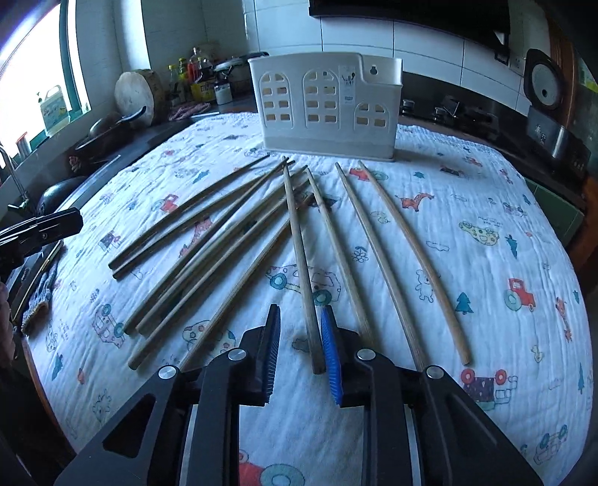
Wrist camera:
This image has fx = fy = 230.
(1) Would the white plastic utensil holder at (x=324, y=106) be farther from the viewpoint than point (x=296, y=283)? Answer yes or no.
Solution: Yes.
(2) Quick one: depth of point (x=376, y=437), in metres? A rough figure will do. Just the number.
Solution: 0.04
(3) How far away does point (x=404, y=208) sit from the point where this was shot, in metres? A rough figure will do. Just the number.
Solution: 0.20
